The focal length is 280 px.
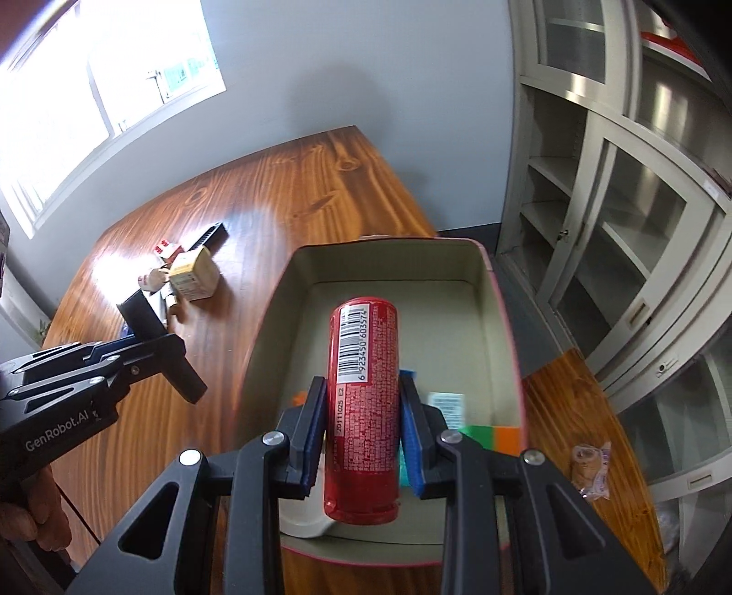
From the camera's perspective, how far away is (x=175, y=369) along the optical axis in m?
0.138

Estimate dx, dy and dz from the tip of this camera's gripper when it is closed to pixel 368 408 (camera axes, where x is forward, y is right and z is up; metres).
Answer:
(-0.033, 0.002, 0.003)

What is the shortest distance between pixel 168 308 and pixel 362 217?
292 mm

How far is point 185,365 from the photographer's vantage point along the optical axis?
144 millimetres

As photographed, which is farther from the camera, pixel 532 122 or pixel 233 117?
pixel 532 122

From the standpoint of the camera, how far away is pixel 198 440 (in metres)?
0.216

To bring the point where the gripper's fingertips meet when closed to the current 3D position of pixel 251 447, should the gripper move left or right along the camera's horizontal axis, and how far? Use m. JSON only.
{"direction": "left", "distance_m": 0.033}

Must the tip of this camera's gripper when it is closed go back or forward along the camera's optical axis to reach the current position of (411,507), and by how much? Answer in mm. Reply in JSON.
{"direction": "forward", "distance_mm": 33}

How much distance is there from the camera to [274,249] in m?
0.362

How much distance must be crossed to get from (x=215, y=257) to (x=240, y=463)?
38.5 cm

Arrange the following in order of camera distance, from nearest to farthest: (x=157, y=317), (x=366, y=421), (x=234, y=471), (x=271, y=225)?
(x=234, y=471)
(x=366, y=421)
(x=157, y=317)
(x=271, y=225)

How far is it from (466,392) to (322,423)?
15.1 cm

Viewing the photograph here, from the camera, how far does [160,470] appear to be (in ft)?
0.644

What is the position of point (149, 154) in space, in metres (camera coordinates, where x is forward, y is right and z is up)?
(0.625, -0.700, 0.526)

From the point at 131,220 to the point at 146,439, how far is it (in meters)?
0.762

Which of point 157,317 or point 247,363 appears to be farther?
point 247,363

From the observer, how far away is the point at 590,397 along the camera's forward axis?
43.0cm

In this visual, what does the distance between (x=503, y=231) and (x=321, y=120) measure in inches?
36.43

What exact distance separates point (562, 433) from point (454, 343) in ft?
1.354

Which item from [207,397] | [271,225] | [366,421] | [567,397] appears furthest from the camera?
[567,397]

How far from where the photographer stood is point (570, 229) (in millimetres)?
696

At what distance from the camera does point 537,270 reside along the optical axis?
1122 mm

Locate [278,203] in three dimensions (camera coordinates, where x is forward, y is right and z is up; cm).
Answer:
(44.1, -14.0, 18.6)

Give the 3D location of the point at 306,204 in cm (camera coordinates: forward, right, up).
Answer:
(42.0, -8.7, 17.3)

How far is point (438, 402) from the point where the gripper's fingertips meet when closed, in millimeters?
81

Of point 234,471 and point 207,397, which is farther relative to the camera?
point 207,397

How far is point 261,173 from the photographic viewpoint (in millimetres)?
555
